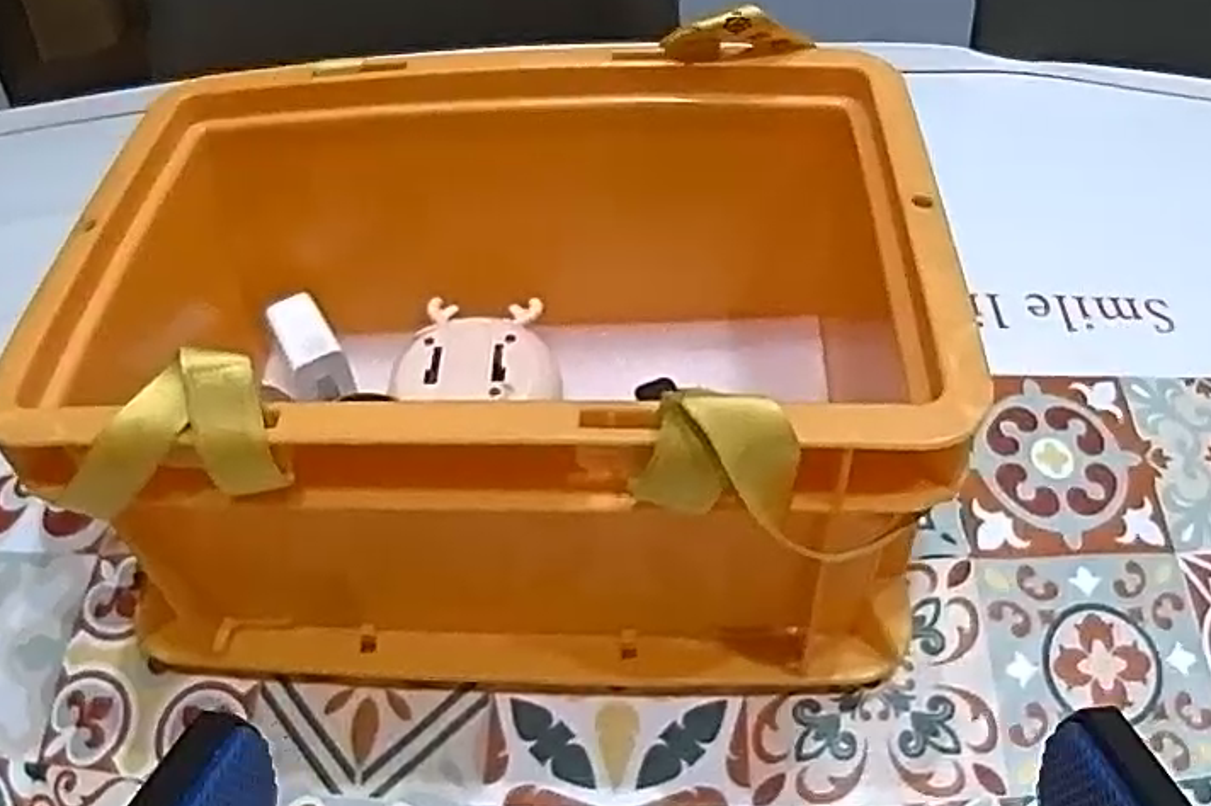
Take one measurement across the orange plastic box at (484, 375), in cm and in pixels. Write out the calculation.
Real size ≈ 23.3 cm
Edge pixels: (484, 53), (484, 682)
Size in the image = 682 − 53 = 629 px
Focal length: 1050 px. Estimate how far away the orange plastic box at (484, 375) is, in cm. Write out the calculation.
Depth = focal length × real size / size in the image = 1050 × 23.3 / 629 = 38.9 cm
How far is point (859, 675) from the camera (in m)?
0.356
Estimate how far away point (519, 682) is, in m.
0.358
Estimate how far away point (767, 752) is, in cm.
35.4
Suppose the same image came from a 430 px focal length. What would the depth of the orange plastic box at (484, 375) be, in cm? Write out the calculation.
Depth = focal length × real size / size in the image = 430 × 23.3 / 629 = 15.9 cm
